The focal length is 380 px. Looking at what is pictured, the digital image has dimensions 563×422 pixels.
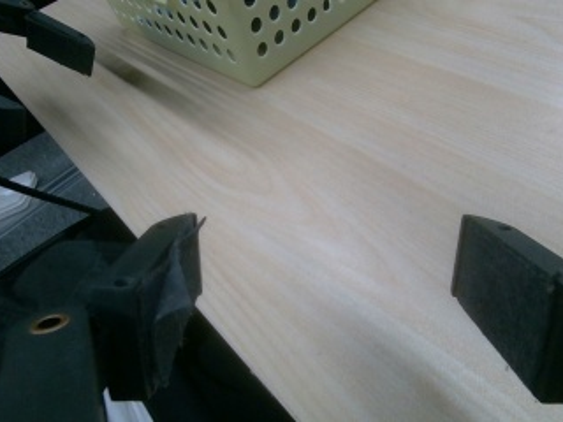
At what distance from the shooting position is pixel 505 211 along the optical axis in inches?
6.20

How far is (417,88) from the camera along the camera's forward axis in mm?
215

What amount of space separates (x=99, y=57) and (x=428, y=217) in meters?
0.30

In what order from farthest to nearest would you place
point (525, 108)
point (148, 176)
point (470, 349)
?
point (148, 176)
point (525, 108)
point (470, 349)

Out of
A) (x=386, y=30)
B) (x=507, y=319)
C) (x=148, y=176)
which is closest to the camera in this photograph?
(x=507, y=319)

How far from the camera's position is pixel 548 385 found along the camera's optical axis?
68 mm

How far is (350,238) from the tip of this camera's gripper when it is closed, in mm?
58

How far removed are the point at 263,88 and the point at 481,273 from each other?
0.20m

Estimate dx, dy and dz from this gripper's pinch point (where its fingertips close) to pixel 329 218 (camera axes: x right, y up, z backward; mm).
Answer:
(11, 3, -63)

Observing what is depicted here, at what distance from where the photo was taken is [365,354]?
0.14 m

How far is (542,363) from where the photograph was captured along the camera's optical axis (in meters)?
0.07

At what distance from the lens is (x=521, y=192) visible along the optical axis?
161 mm

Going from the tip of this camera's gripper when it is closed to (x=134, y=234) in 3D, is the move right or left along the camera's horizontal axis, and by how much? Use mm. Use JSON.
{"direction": "left", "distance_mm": 87}

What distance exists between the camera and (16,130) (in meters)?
0.19

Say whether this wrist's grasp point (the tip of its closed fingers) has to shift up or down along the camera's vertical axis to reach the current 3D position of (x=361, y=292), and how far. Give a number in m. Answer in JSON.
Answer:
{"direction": "down", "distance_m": 0.026}

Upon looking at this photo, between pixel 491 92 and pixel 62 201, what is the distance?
1.32m

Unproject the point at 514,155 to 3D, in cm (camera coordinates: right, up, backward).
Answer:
(10.8, 2.6, -17.3)

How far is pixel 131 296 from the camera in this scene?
67 mm

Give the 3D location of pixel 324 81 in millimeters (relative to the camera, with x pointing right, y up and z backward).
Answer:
(27, 81, -238)

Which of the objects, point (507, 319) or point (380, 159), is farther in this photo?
point (380, 159)

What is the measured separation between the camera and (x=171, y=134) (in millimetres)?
241

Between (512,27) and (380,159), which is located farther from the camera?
(512,27)

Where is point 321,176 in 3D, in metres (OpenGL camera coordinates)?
(0.020, 0.017, -0.192)

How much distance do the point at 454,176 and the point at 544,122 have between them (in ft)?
0.18

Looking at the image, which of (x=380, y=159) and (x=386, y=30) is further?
(x=386, y=30)

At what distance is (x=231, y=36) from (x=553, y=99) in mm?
175
